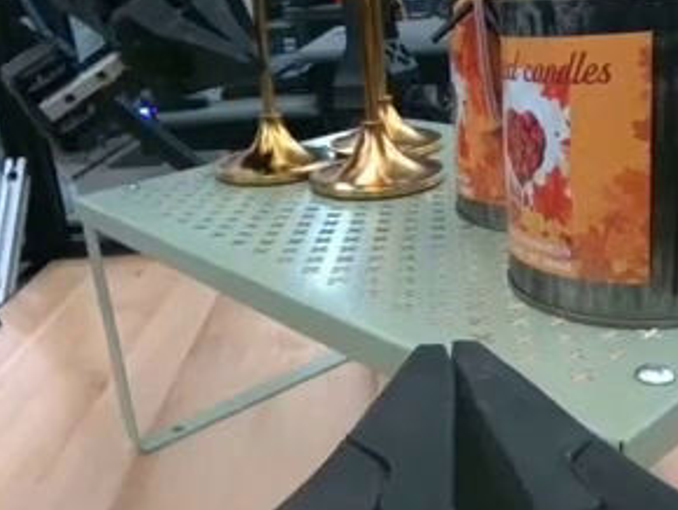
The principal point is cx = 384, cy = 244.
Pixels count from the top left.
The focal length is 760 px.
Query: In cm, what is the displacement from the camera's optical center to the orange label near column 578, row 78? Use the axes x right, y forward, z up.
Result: (4.4, 17.1, 3.8)
